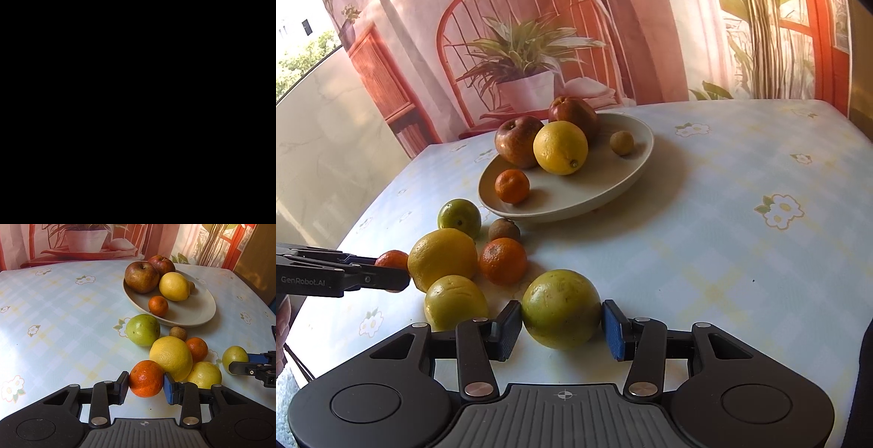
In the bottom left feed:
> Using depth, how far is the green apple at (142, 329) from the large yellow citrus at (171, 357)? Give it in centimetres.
5.5 cm
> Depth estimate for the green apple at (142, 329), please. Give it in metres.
0.193 m
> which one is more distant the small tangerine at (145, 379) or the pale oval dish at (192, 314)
the pale oval dish
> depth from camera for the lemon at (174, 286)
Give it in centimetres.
24.7 cm
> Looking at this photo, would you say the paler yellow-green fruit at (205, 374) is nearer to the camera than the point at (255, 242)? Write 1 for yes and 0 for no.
1
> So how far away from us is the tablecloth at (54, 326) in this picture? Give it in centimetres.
20.9 cm
